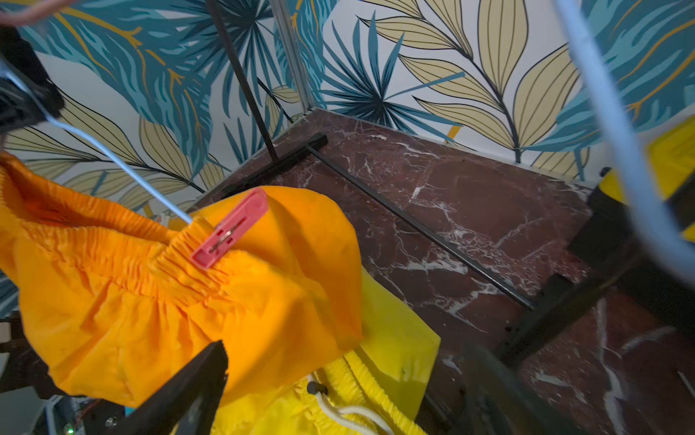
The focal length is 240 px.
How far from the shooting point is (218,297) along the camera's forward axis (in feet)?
0.531

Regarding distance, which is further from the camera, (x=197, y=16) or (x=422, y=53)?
(x=197, y=16)

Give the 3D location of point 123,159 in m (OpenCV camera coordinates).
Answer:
(-0.505, -0.119, 0.565)

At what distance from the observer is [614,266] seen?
0.139 meters

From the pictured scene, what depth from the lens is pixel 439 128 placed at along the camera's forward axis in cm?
61.5

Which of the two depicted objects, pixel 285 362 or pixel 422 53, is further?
pixel 422 53

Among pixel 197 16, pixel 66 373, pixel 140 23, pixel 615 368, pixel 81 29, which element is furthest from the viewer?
pixel 197 16

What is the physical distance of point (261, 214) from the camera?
0.530 ft

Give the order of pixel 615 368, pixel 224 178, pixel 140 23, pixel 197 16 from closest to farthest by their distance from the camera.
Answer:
pixel 615 368, pixel 140 23, pixel 197 16, pixel 224 178

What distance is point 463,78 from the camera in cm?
51.0

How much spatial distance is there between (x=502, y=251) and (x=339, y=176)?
36.3cm

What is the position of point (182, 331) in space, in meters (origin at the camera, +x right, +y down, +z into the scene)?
(-0.115, 0.079, 0.176)

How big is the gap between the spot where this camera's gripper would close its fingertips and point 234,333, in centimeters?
9.9

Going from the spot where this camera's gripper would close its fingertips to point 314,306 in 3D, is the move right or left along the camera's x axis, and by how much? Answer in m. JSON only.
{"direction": "left", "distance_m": 0.018}

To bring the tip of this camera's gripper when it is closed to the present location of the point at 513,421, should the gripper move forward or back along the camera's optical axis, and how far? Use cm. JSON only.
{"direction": "back", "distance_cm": 2.8}

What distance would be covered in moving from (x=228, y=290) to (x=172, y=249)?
0.041 metres

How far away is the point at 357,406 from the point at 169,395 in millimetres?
182

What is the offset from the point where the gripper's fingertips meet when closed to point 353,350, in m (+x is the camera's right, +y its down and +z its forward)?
(0.011, 0.075, 0.146)

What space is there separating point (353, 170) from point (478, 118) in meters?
0.296

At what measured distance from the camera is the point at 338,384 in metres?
0.229

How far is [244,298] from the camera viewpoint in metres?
0.156

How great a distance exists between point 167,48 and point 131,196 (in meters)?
0.338

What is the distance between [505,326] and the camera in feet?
1.126

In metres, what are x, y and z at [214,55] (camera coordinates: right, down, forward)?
(-0.324, -0.377, 0.621)

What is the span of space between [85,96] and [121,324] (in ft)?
1.771

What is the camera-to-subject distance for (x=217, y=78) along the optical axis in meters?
0.647

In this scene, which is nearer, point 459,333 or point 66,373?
point 66,373
